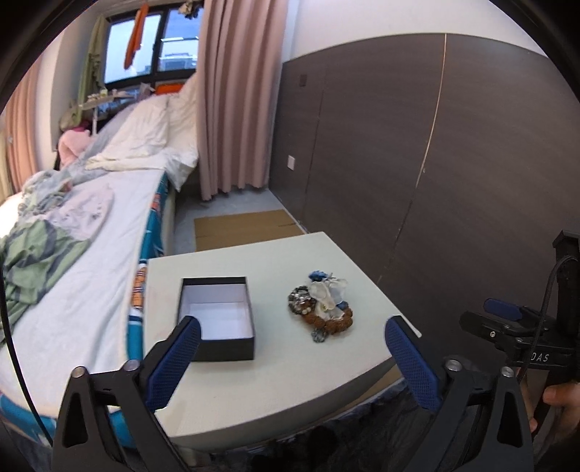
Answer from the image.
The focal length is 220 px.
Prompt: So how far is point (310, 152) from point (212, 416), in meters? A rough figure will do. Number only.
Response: 1.36

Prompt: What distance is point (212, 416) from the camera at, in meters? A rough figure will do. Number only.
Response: 0.21

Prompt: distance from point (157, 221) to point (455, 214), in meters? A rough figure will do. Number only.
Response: 0.94

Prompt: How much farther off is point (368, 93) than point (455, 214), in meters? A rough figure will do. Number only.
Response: 0.20

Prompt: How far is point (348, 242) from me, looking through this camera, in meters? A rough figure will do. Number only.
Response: 1.08

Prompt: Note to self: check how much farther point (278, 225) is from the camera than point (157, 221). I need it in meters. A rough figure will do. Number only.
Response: 0.89

